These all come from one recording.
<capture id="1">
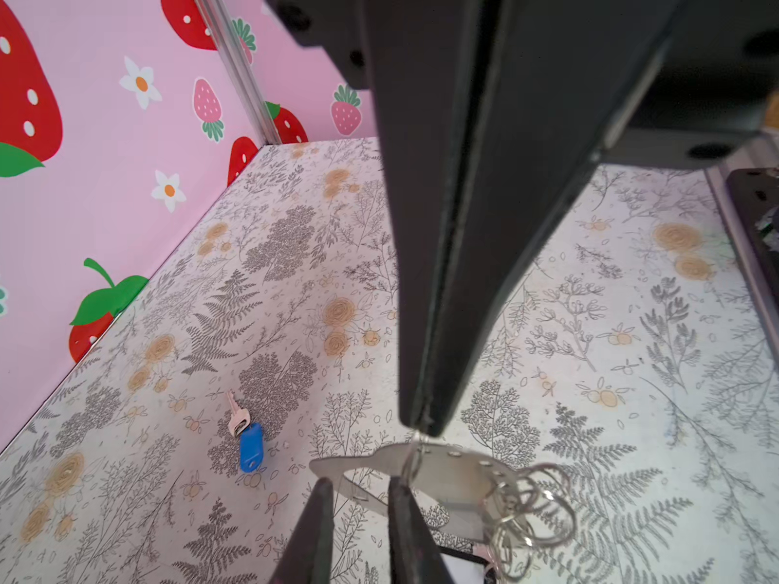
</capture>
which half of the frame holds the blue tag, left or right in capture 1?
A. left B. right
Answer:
A
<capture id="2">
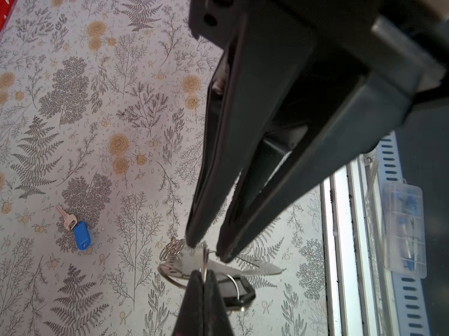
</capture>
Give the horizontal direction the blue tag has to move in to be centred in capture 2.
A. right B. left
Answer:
A
